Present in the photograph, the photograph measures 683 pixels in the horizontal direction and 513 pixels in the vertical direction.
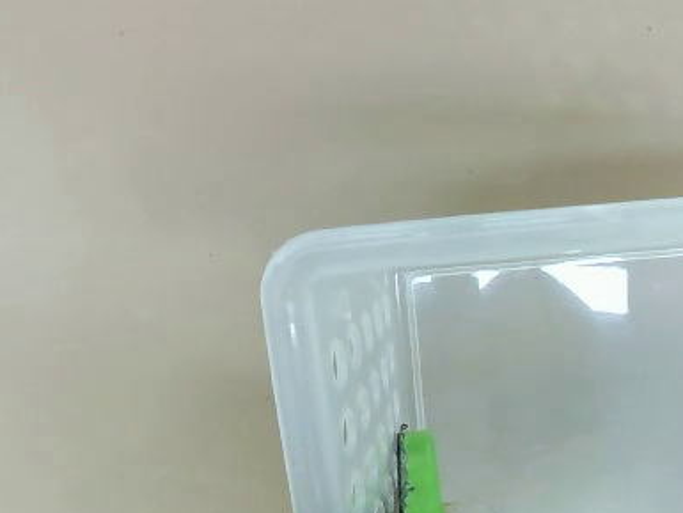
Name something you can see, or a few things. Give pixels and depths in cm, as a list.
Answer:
- basket (330, 355): 11.7 cm

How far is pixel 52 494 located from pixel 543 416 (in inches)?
7.78

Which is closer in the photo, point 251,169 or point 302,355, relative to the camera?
point 302,355

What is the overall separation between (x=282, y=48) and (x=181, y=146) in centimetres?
4.9

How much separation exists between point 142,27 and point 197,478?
16.7 cm

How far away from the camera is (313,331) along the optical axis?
11.1 centimetres

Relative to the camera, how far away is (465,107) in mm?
200

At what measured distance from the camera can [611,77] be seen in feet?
0.627

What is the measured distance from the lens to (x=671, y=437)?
0.584 feet

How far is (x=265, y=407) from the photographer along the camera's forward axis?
218mm

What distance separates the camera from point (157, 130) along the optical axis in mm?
220

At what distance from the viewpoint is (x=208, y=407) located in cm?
22.2

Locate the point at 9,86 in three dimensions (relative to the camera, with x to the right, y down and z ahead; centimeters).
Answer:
(-13.4, -7.0, 23.1)

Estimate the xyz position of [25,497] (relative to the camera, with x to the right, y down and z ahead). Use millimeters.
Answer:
(-137, 103, 242)

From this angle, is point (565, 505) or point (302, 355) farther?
point (565, 505)

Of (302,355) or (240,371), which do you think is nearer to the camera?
(302,355)

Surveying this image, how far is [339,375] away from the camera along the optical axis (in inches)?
4.74

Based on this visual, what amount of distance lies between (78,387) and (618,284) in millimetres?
196
